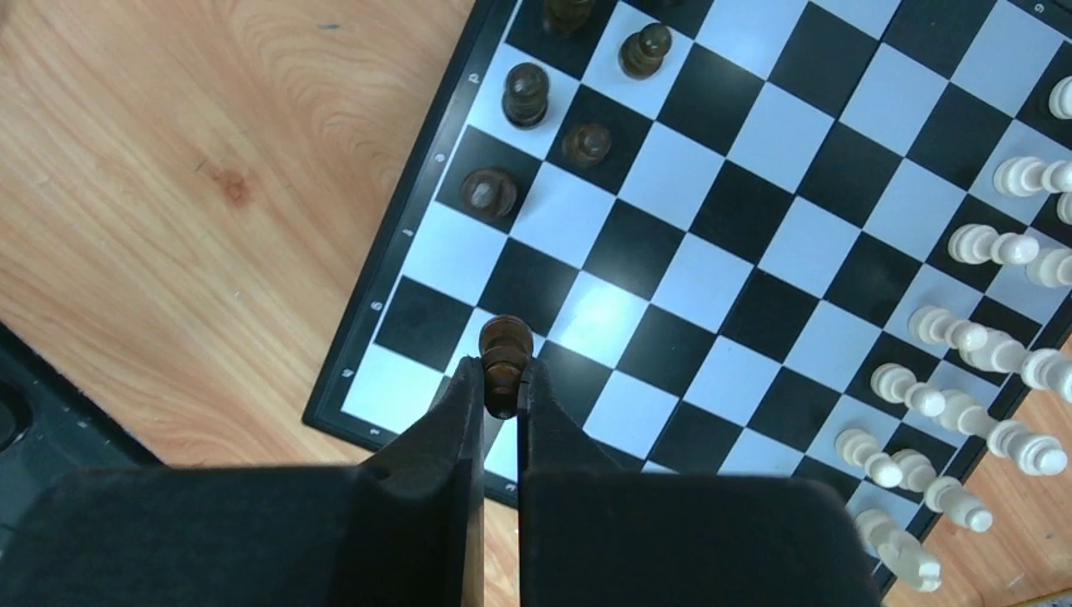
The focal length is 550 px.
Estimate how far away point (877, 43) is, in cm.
20.3
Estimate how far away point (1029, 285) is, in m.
0.226
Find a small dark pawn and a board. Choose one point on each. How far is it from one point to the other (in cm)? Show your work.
Small dark pawn: pixel (489, 189), depth: about 20.1 cm
Board: pixel (716, 268), depth: about 21.9 cm
Offset across the image: about 9.4 cm
Depth offset = 21.9 - 20.1 = 1.8 cm
Total distance = sqrt(offset across the image^2 + depth offset^2) = sqrt(9.4^2 + 1.8^2) = 9.6 cm
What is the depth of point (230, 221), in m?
0.224
